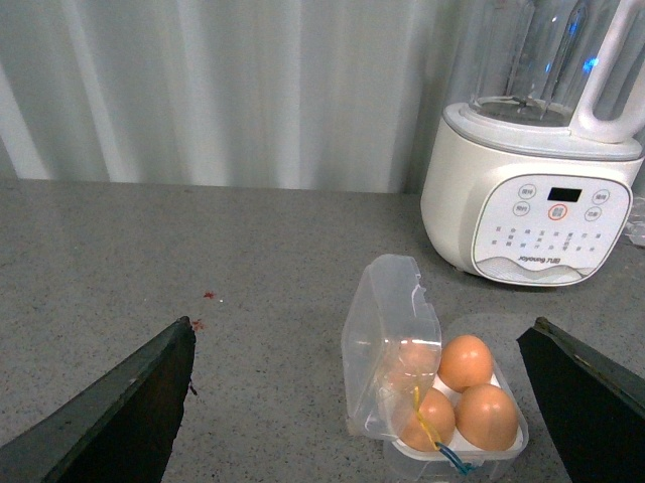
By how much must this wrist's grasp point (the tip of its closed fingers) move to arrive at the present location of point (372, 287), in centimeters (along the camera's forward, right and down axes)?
(13.5, 2.1, 0.2)

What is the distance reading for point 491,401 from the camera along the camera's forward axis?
10.29 inches

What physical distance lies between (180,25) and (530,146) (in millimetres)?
481

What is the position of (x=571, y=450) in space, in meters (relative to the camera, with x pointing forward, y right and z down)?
(0.083, 0.052, 0.042)

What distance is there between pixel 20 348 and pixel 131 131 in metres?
0.39

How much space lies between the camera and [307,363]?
35.6 centimetres

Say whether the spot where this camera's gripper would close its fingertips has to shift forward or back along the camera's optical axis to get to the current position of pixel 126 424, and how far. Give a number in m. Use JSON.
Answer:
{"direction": "back", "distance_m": 0.032}

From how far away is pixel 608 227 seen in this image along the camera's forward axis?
404mm

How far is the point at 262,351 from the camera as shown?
0.37m

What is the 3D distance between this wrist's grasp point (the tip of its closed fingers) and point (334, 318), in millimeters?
313

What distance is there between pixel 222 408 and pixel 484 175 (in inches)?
12.74

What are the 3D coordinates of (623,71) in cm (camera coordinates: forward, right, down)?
(38.8, 29.3, -17.1)

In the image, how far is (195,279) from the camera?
454 mm

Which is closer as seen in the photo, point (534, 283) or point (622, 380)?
point (622, 380)

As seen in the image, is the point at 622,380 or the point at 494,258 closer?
the point at 622,380

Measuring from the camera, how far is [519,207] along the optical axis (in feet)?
1.30

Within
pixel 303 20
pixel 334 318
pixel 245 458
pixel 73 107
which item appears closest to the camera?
pixel 245 458

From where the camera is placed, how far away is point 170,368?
84 millimetres

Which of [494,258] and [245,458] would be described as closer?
[245,458]

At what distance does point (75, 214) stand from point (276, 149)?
31.2 centimetres

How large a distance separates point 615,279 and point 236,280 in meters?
0.47

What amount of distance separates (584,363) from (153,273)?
17.83 inches

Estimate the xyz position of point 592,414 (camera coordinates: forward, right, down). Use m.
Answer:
(0.078, 0.053, 0.032)

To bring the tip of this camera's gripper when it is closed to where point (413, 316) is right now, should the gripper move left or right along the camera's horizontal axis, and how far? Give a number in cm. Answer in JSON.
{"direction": "right", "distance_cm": 3.9}

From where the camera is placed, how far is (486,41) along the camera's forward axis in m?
0.45

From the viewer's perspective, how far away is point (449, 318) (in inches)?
16.66

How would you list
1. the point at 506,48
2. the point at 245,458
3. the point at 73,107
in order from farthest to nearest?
the point at 73,107 > the point at 506,48 > the point at 245,458
